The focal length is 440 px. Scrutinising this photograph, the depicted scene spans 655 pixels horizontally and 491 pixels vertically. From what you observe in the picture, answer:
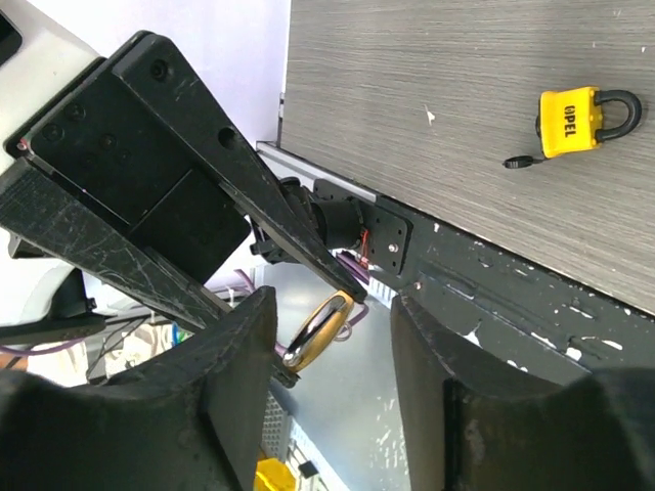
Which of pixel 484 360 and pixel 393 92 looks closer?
pixel 484 360

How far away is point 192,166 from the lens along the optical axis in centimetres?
18.8

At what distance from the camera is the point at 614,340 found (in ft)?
1.08

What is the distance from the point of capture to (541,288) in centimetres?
37.4

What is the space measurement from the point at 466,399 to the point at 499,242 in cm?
37.1

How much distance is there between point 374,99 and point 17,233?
17.48 inches

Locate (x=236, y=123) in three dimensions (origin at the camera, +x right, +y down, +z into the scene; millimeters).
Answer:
(-155, -210, 766)

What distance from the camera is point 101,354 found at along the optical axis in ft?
2.45

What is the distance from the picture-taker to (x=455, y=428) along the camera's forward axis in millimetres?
68

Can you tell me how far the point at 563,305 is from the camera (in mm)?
360

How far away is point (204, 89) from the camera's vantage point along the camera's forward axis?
16.4cm

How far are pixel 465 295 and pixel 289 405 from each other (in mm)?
501

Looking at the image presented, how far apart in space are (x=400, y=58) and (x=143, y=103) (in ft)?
1.25

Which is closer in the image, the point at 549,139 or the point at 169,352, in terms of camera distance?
the point at 169,352

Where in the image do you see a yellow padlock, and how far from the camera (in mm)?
[576, 117], 308 mm

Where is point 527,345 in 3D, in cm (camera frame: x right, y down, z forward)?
(18.0, 9.0, 39.0)

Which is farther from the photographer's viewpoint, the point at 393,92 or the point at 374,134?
the point at 374,134

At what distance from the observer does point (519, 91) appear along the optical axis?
370 millimetres
